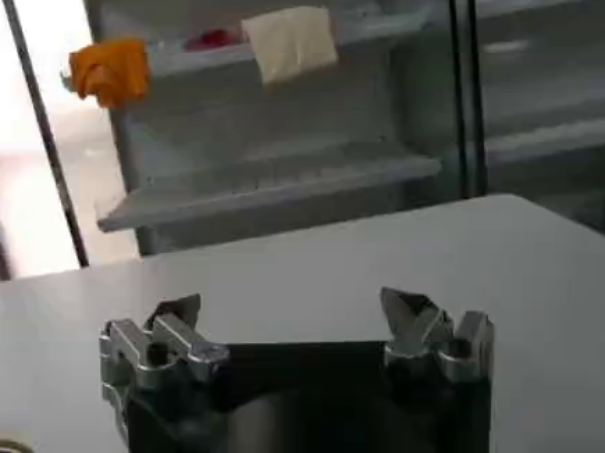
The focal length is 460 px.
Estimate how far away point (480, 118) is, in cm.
106.6
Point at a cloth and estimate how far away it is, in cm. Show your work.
Position in the image: (291, 32)
Edges: (255, 53), (330, 32)
Apparent span = √((330 − 255)² + (53 − 32)²) = 78 px
Physical span ≈ 18.8 cm
Depth = focal length × physical span / apparent span = 460 × 18.8 / 78 = 110.9 cm
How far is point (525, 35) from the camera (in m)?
1.464
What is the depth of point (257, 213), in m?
1.554
